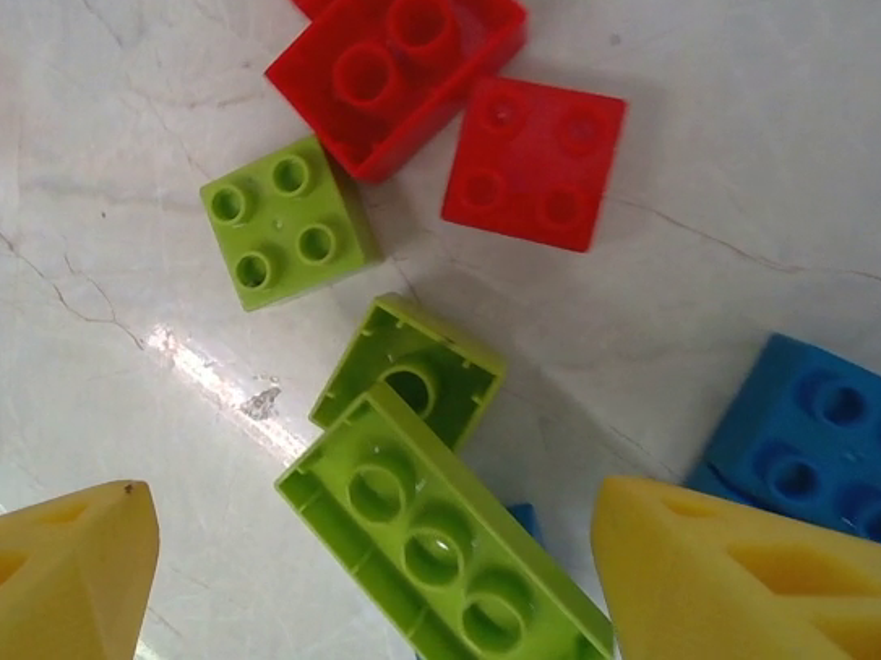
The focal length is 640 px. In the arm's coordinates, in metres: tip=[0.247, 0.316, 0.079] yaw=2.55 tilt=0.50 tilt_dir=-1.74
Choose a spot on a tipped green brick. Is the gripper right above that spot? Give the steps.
Tipped green brick: at (411, 377)
Going straight down, the gripper lands at: (406, 455)
Offset right in the picture: about -0.001 m
Offset up in the picture: about 0.012 m
Picture right, in the arm's axes = (cos(yaw), sin(yaw)) = (cos(2.55), sin(2.55)) = (-0.830, 0.558)
Picture up, in the arm's axes = (-sin(yaw), cos(yaw)) = (-0.558, -0.830)
Move = offset right * picture right + offset up * picture up = -0.001 * (-0.830, 0.558) + 0.012 * (-0.558, -0.830) = (-0.006, -0.011) m
Goal = tip + move = (0.247, 0.316) + (-0.006, -0.011) = (0.241, 0.305) m
Length of the move = sqrt((-0.006)^2 + (-0.011)^2) = 0.013 m
Lined up (within 0.02 m)? 0.013 < 0.02, so yes
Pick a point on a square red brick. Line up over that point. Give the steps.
Square red brick: at (532, 162)
Going straight down, the gripper lands at: (406, 455)
Offset right in the picture: about 0.024 m
Offset up in the picture: about 0.057 m
Picture right, in the arm's axes = (cos(yaw), sin(yaw)) = (cos(2.55), sin(2.55)) = (-0.830, 0.558)
Picture up, in the arm's axes = (-sin(yaw), cos(yaw)) = (-0.558, -0.830)
Move = offset right * picture right + offset up * picture up = 0.024 * (-0.830, 0.558) + 0.057 * (-0.558, -0.830) = (-0.052, -0.034) m
Goal = tip + move = (0.247, 0.316) + (-0.052, -0.034) = (0.195, 0.282) m
Length of the move = sqrt((-0.052)^2 + (-0.034)^2) = 0.062 m
Already lined up (within 0.02 m)? 0.062 >= 0.02, so no
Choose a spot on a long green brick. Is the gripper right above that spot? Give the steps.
Long green brick: at (443, 547)
Going straight down, the gripper lands at: (406, 455)
Offset right in the picture: about 0.006 m
Offset up in the picture: about -0.020 m
Picture right, in the arm's axes = (cos(yaw), sin(yaw)) = (cos(2.55), sin(2.55)) = (-0.830, 0.558)
Picture up, in the arm's axes = (-sin(yaw), cos(yaw)) = (-0.558, -0.830)
Move = offset right * picture right + offset up * picture up = 0.006 * (-0.830, 0.558) + (-0.020) * (-0.558, -0.830) = (0.006, 0.020) m
Goal = tip + move = (0.247, 0.316) + (0.006, 0.020) = (0.253, 0.336) m
Length of the move = sqrt(0.006^2 + 0.020^2) = 0.021 m
Lined up (within 0.02 m)? 0.021 >= 0.02, so no
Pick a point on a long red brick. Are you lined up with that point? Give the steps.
Long red brick: at (395, 44)
Going straight down, the gripper lands at: (406, 455)
Offset right in the picture: about -0.003 m
Offset up in the picture: about 0.083 m
Picture right, in the arm's axes = (cos(yaw), sin(yaw)) = (cos(2.55), sin(2.55)) = (-0.830, 0.558)
Picture up, in the arm's axes = (-sin(yaw), cos(yaw)) = (-0.558, -0.830)
Move = offset right * picture right + offset up * picture up = -0.003 * (-0.830, 0.558) + 0.083 * (-0.558, -0.830) = (-0.044, -0.071) m
Goal = tip + move = (0.247, 0.316) + (-0.044, -0.071) = (0.203, 0.245) m
Length of the move = sqrt((-0.044)^2 + (-0.071)^2) = 0.084 m
Lined up (within 0.02 m)? 0.084 >= 0.02, so no
